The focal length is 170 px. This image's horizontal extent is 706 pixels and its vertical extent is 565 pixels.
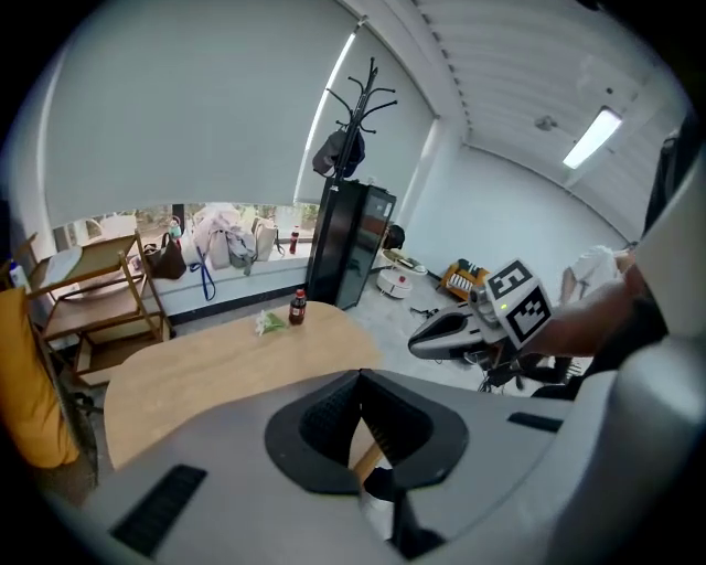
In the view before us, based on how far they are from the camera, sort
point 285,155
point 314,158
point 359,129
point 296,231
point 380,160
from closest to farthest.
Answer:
point 359,129 → point 314,158 → point 285,155 → point 296,231 → point 380,160

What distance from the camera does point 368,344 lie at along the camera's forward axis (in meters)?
0.704

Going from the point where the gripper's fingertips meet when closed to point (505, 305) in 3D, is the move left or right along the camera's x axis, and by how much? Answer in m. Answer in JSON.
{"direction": "right", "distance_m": 0.156}

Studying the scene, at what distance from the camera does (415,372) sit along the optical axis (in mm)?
1186

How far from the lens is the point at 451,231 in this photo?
281.5 cm

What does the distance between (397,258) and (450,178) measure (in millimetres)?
2229

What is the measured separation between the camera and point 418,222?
102.40 inches

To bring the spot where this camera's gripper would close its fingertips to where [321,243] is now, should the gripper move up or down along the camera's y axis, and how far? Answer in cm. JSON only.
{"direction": "up", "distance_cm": 30.9}

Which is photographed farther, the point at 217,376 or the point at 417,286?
the point at 417,286

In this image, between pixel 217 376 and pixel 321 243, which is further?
pixel 321 243

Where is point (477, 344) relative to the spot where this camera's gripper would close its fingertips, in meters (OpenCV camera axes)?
(0.148, 0.026, 0.070)

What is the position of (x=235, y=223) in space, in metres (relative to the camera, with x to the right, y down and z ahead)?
(-0.767, -0.381, 0.901)

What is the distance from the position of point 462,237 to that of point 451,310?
10.477 feet

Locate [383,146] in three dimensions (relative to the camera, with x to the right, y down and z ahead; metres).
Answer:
(0.292, -1.444, 1.460)

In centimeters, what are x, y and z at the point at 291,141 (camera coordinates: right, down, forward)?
(-45.1, -100.1, 93.1)

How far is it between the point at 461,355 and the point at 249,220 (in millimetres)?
1440

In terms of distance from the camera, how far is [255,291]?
1192 mm

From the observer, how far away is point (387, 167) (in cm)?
169.4

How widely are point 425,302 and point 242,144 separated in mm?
2494

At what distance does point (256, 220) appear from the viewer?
1.089 meters

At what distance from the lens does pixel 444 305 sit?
7.642 feet

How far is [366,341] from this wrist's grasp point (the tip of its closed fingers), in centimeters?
64.2

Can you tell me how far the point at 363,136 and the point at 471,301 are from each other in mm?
1714

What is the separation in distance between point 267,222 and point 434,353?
50.22 inches

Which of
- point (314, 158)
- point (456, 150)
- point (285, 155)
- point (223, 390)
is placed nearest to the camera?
point (223, 390)

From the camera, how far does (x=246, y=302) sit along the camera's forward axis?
1.180 metres

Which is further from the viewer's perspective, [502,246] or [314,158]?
[502,246]
